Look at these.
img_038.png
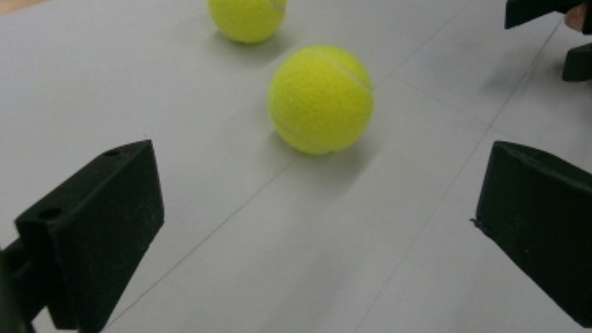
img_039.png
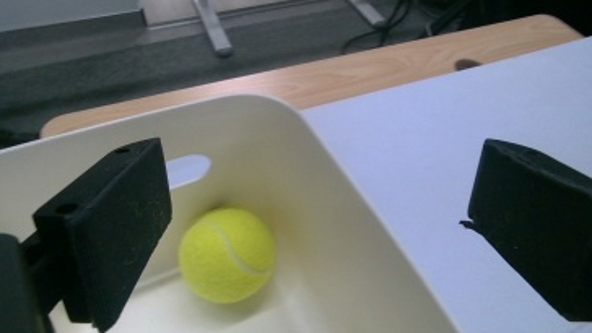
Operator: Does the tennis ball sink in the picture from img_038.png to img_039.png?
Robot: yes
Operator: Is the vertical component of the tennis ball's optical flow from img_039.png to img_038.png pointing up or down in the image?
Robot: up
